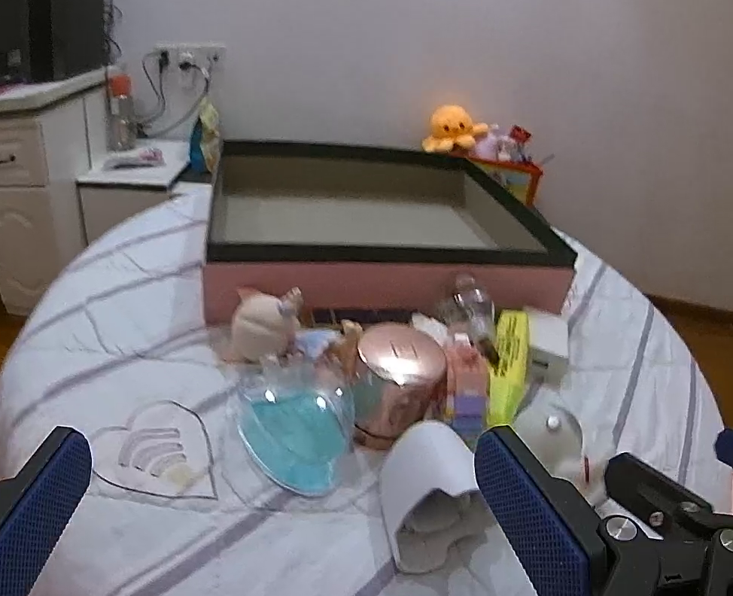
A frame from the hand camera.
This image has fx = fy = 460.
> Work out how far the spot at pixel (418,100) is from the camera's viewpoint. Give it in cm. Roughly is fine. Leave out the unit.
145
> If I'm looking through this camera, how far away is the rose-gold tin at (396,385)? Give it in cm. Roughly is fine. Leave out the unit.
22
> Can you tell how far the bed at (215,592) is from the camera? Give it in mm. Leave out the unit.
151
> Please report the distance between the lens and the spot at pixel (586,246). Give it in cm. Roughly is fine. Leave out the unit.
178
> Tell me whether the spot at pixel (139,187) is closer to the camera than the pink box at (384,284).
No
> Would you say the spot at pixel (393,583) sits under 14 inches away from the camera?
Yes
